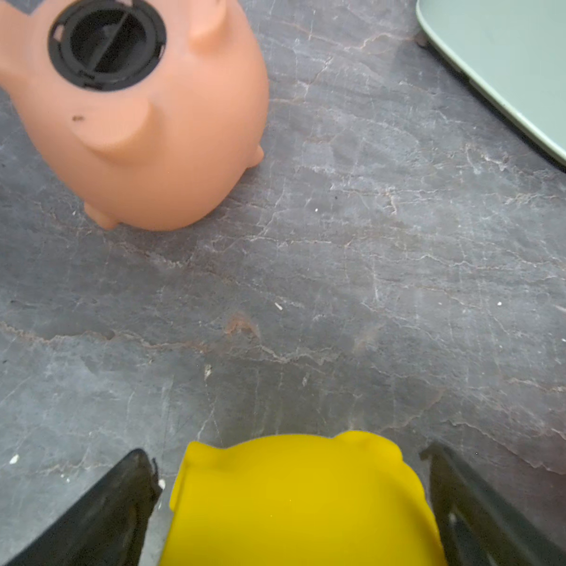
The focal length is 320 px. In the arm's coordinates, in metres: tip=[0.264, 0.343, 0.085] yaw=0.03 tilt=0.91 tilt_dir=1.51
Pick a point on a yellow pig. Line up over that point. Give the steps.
Yellow pig: at (302, 504)
Where the gripper would land: (272, 454)
Offset right in the image: about 0.002 m
Offset up in the image: about -0.009 m
Image right, in the arm's axes = (cos(yaw), sin(yaw)) = (cos(0.03), sin(0.03)) = (1.000, 0.030)
Image up, in the arm's axes = (-sin(yaw), cos(yaw)) = (-0.030, 1.000)
Move = offset right * image right + offset up * image up = 0.002 * (1.000, 0.030) + (-0.009) * (-0.030, 1.000) = (0.002, -0.009) m
Target = tip + move = (0.264, 0.343) + (0.002, -0.009) = (0.266, 0.334) m
Length of the move = sqrt(0.002^2 + (-0.009)^2) = 0.009 m
Lined up to begin with (within 0.02 m)? 0.009 < 0.02, so yes
